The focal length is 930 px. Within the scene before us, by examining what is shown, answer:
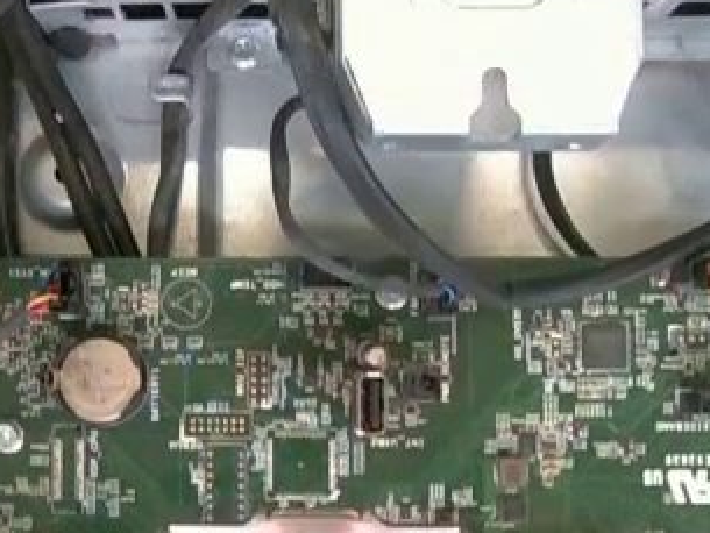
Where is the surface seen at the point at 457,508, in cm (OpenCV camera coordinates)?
(2.5, 5.9, 22.4)

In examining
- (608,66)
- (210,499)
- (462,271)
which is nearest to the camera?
(608,66)

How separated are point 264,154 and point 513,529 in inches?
4.47

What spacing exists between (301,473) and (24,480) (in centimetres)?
6.8

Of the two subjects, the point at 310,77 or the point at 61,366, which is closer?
the point at 310,77

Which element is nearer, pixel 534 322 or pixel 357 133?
pixel 357 133

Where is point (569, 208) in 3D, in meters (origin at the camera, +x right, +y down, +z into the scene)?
(0.055, -0.015, 0.248)

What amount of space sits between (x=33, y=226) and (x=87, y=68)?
1.79 inches

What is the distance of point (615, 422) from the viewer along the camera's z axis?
229mm

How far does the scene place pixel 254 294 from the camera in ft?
0.743

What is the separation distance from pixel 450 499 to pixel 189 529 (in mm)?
64

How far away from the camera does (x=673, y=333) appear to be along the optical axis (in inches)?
9.15

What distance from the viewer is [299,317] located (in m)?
0.227

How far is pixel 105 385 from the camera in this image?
215mm

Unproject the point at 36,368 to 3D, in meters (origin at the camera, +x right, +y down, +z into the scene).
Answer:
(-0.079, 0.025, 0.221)

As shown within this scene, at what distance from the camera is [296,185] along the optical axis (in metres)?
0.244

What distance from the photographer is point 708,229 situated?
0.224 metres

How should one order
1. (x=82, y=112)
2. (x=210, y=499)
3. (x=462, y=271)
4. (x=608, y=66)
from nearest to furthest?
1. (x=608, y=66)
2. (x=462, y=271)
3. (x=210, y=499)
4. (x=82, y=112)

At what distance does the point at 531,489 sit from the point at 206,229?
105 mm

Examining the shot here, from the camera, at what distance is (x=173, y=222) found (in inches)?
9.54

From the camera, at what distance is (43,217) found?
241 mm

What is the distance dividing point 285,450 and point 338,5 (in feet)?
0.369
